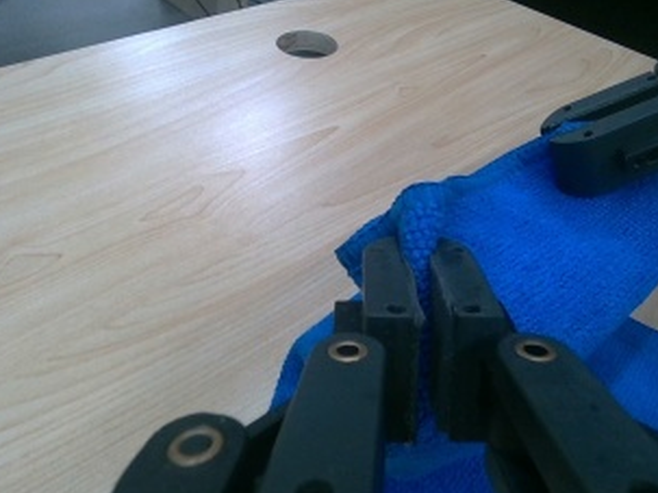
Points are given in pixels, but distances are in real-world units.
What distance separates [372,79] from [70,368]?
27.1 centimetres

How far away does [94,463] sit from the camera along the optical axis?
16.2 centimetres

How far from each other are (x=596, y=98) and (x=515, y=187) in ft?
0.164

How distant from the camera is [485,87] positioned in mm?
352

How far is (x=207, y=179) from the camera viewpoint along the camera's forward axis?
0.263m

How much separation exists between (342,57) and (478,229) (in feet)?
0.942

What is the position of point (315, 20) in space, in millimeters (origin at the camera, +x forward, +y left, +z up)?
(416, 11, 199)

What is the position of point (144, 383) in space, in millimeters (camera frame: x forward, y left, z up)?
(182, 69, -51)

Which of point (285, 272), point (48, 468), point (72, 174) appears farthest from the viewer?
point (72, 174)

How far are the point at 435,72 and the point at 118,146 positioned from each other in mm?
234

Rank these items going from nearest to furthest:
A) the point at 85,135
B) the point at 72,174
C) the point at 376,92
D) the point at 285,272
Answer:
the point at 285,272 < the point at 72,174 < the point at 85,135 < the point at 376,92

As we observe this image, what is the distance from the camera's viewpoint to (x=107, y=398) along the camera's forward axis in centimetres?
17.8

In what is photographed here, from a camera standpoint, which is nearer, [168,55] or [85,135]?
[85,135]

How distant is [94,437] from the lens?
0.551 feet

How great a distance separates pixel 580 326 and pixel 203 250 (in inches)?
6.66

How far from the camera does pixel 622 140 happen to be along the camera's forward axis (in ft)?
0.449

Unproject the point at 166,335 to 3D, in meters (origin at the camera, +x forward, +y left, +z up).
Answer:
(0.196, 0.066, -0.036)

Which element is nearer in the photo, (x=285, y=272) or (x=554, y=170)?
(x=554, y=170)

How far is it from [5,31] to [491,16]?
1.686 metres

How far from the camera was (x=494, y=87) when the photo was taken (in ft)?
1.160

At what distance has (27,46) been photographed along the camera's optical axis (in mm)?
1515

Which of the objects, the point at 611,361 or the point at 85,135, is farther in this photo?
the point at 85,135

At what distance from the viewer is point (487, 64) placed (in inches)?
14.93
